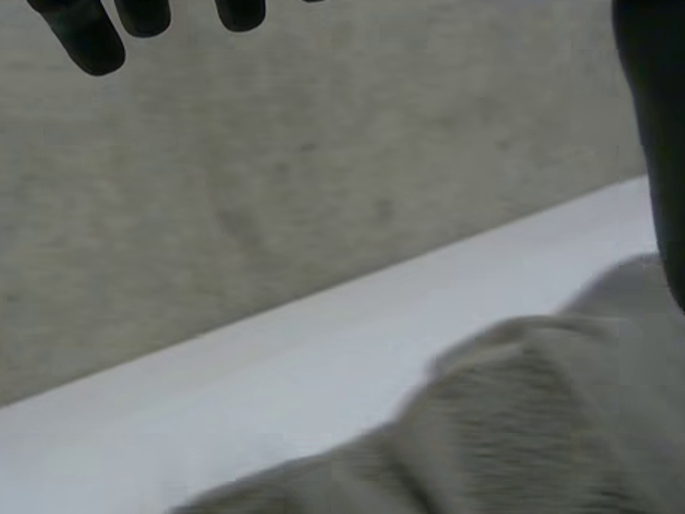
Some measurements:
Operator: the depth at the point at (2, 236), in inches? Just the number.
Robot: 22
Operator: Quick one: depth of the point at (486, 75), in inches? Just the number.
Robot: 30
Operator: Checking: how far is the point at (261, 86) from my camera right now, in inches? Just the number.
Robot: 26
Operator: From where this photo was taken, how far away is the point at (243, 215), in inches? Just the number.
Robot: 26
